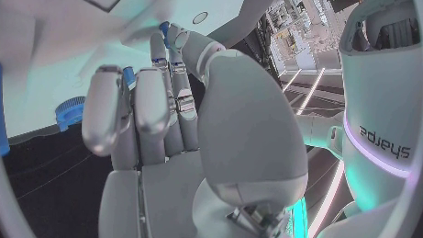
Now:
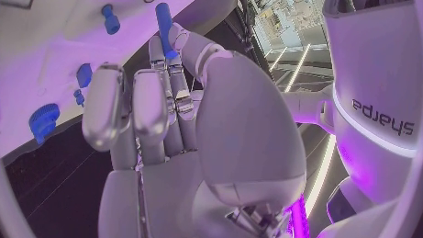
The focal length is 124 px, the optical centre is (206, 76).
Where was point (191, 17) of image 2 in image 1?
[218, 35]
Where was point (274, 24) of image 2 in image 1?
[290, 45]
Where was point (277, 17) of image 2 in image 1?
[293, 38]
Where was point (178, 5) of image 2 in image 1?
[214, 27]
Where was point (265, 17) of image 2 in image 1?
[281, 38]
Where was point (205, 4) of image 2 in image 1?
[233, 26]
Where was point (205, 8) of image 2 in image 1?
[232, 29]
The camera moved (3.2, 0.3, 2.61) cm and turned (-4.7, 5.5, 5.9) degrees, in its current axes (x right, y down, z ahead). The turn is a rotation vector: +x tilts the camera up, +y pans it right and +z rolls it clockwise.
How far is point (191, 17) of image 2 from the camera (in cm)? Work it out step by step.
In image 1: (218, 35)
Lens distortion: too large to triangulate
Estimated depth: about 28.7 cm
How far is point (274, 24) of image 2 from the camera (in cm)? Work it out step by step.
In image 1: (290, 45)
Lens distortion: too large to triangulate
Estimated depth: about 300.7 cm
